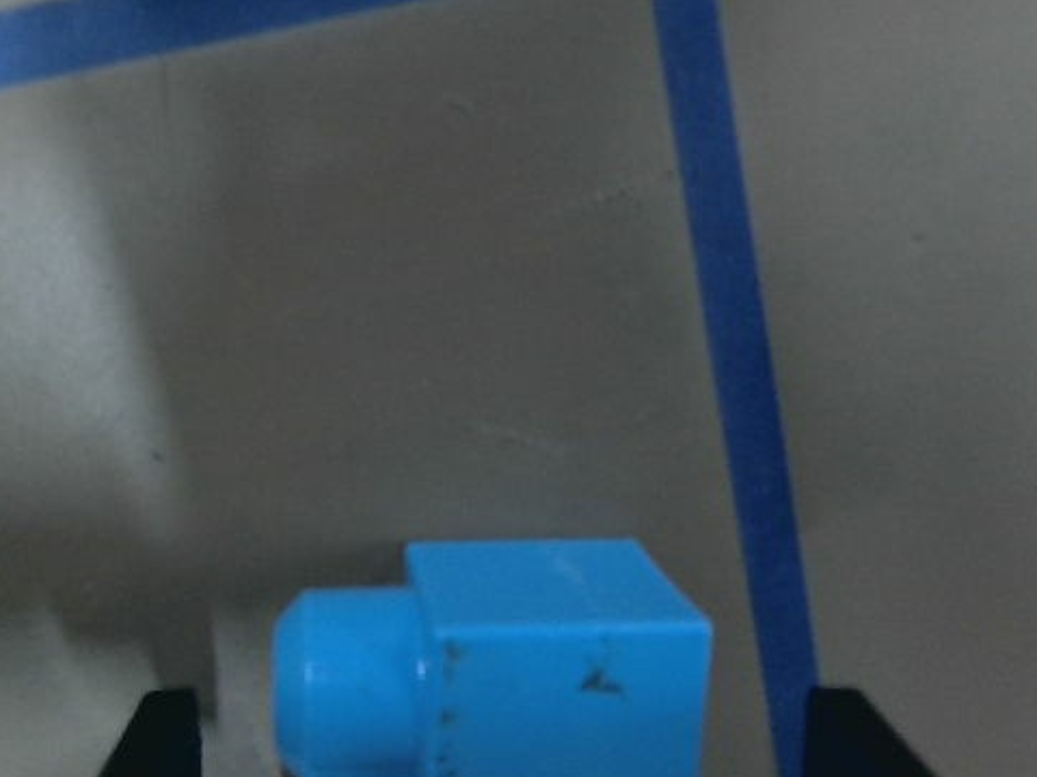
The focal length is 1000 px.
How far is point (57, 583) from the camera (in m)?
0.153
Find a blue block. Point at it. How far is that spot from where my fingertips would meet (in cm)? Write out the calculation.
Where the fingertips would meet: pixel (509, 706), depth ~ 16.0 cm
Blue block: pixel (500, 709), depth ~ 13.2 cm
Ahead = object depth - fingertip depth = 13.2 - 16.0 = -2.8 cm
Right of the fingertips ~ -0.3 cm
Down from the fingertips ~ -1.0 cm
Total distance = sqrt(ahead**2 + right**2 + down**2) = sqrt((-2.8)**2 + (-0.3)**2 + (-1.0)**2) = 3.0 cm
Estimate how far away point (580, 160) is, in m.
0.152
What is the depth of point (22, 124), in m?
0.140
